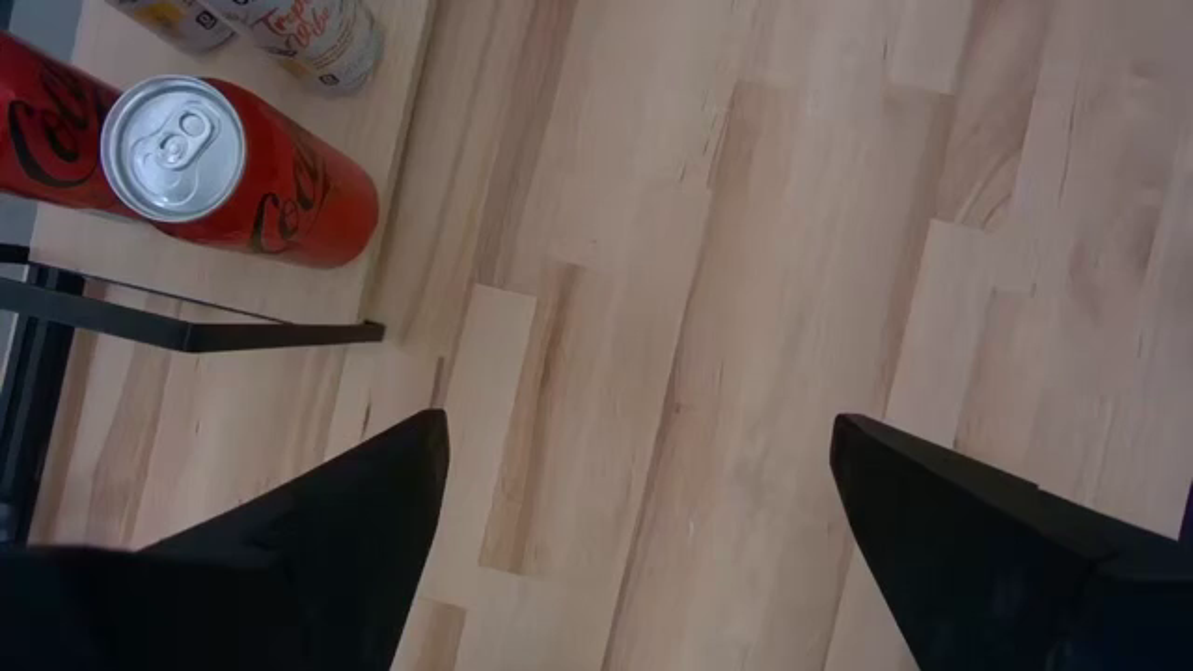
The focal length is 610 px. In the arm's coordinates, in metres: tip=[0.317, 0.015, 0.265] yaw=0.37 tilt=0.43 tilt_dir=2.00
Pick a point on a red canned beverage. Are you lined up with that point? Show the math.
Red canned beverage: pixel (56, 101)
Going straight down, the gripper lands at: (630, 405)
Error right in the picture ≈ -0.237 m
Error up in the picture ≈ 0.128 m
Picture right, in the arm's axes = (cos(yaw), sin(yaw)) = (cos(0.37), sin(0.37)) = (0.932, 0.362)
Picture up, in the arm's axes = (-sin(yaw), cos(yaw)) = (-0.362, 0.932)
Move = error right * picture right + error up * picture up = -0.237 * (0.932, 0.362) + 0.128 * (-0.362, 0.932) = (-0.267, 0.034) m
Goal = tip + move = (0.317, 0.015) + (-0.267, 0.034) = (0.050, 0.049) m
Distance to move = sqrt((-0.267)^2 + 0.034^2) = 0.269 m
Lined up (within 0.02 m)? 0.269 >= 0.02, so no
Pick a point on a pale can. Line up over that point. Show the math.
Pale can: pixel (321, 36)
Going straight down, the gripper lands at: (630, 405)
Error right in the picture ≈ -0.149 m
Error up in the picture ≈ 0.180 m
Picture right, in the arm's axes = (cos(yaw), sin(yaw)) = (cos(0.37), sin(0.37)) = (0.932, 0.362)
Picture up, in the arm's axes = (-sin(yaw), cos(yaw)) = (-0.362, 0.932)
Move = error right * picture right + error up * picture up = -0.149 * (0.932, 0.362) + 0.180 * (-0.362, 0.932) = (-0.204, 0.114) m
Goal = tip + move = (0.317, 0.015) + (-0.204, 0.114) = (0.113, 0.129) m
Distance to move = sqrt((-0.204)^2 + 0.114^2) = 0.234 m
Already lined up (within 0.02 m)? 0.234 >= 0.02, so no
